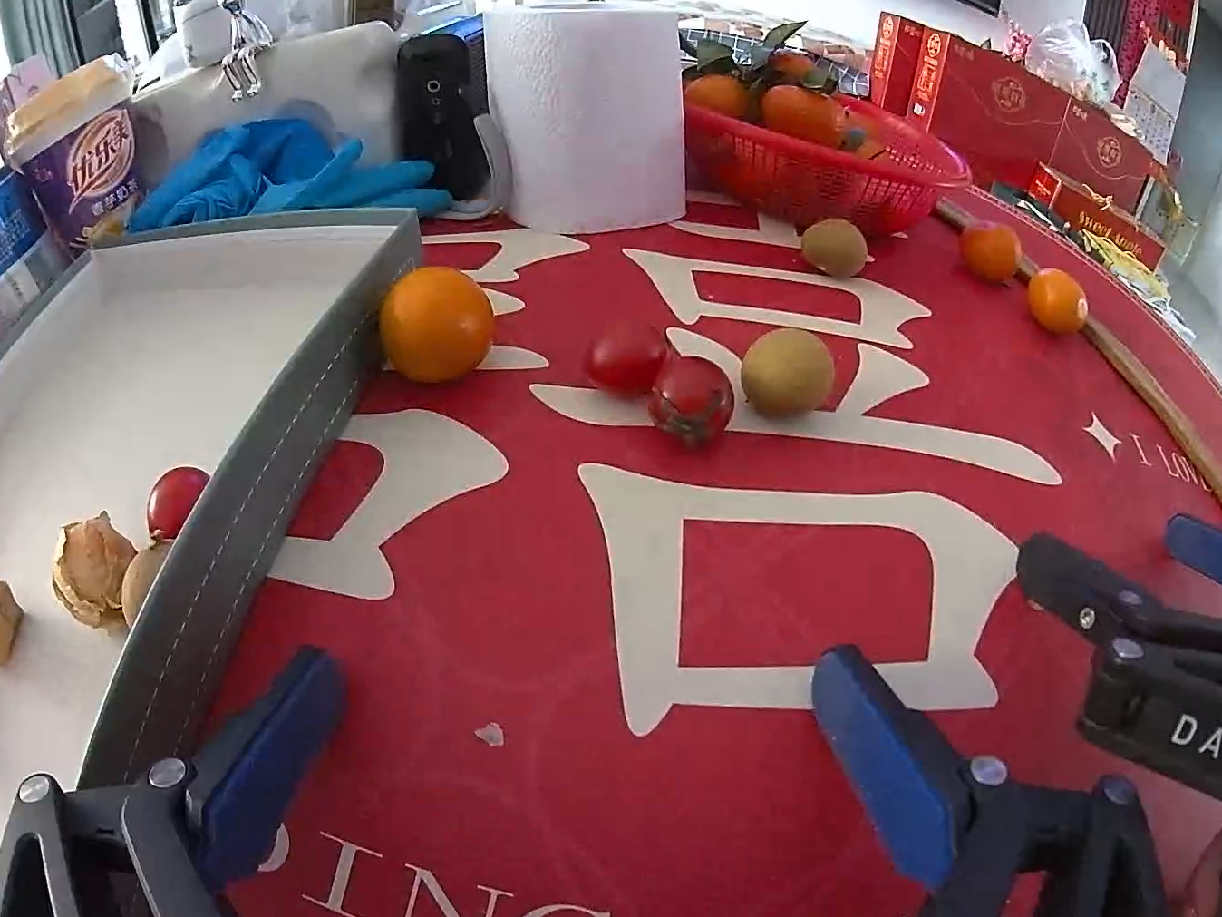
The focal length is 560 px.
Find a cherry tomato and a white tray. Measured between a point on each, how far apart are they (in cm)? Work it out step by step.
Cherry tomato: at (626, 356), depth ≈ 14.8 cm
White tray: at (143, 367), depth ≈ 17.3 cm
Difference across the image ≈ 19.1 cm
Depth difference = 17.3 - 14.8 = 2.5 cm
Total distance = √(difference across the image² + depth difference²) = √(19.1² + 2.5²) = 19.3 cm
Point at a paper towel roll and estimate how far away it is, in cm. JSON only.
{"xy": [581, 77], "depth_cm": 16.3}
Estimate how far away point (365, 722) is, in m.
0.106
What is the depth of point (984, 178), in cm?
95.6
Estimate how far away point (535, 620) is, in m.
0.121
